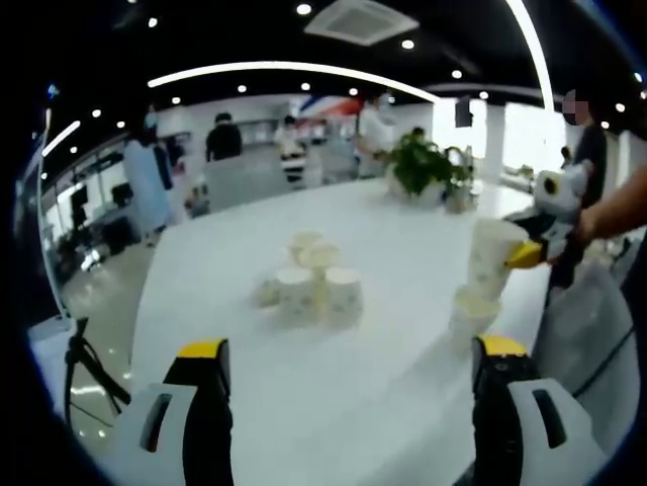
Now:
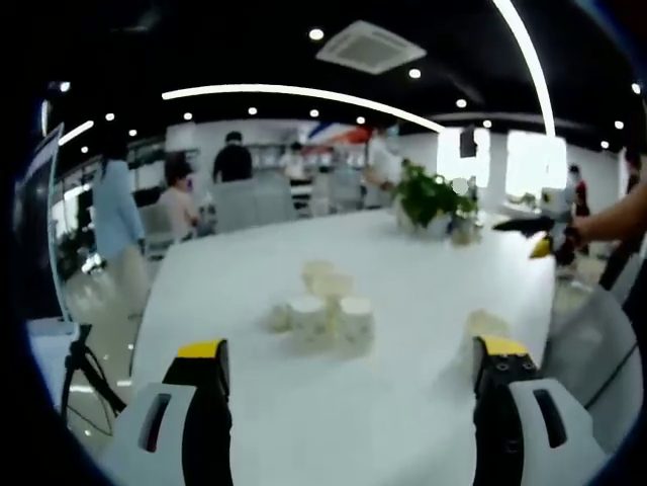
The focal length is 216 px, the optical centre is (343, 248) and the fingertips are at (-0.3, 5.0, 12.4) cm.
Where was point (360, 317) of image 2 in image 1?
[347, 287]
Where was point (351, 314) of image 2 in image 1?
[337, 284]
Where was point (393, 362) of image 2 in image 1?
[382, 335]
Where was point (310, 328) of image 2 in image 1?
[297, 300]
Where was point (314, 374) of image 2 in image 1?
[303, 347]
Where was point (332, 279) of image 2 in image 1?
[319, 251]
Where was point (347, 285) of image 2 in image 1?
[334, 255]
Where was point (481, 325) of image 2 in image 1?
[473, 300]
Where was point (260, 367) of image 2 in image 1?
[252, 344]
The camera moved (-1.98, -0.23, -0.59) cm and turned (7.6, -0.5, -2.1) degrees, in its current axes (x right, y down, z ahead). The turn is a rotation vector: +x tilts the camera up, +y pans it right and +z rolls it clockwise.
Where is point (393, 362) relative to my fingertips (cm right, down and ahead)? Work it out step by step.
Same point in image 1: (382, 335)
Lens distortion: too large to triangulate
Depth by eye ≈ 29.0 cm
Right of the camera ≈ 7.7 cm
Down from the camera ≈ 17.4 cm
Offset = (right, down, depth) - fingertips = (7.7, 17.4, 29.0) - (-0.3, 5.0, 12.4) = (8.0, 12.4, 16.6) cm
Between the fingers? no
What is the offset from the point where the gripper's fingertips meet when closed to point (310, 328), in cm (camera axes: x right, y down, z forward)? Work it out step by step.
Same point in image 1: (297, 300)
Lens distortion: small
Without the rotation = (297, 300) rotated by (-7.6, 0.5, 2.1) degrees = (295, 330)
Parallax in x = 295 - 310 = -15 px
Pixels from centre = 295 - 343 = -48 px
Depth = (focal length · move right - pixels from centre · move ahead) / parallax = (216 · (-1.98) - (-48) · (-0.59)) / (-15) = (-427.68 - 28.32) / (-15) = -456 / (-15) = 30.4 cm
Right of the camera ≈ -4.9 cm
Down from the camera ≈ 11.9 cm
Offset = (right, down, depth) - fingertips = (-4.9, 11.9, 30.4) - (-0.3, 5.0, 12.4) = (-4.6, 6.9, 18.0) cm
Between the fingers? no
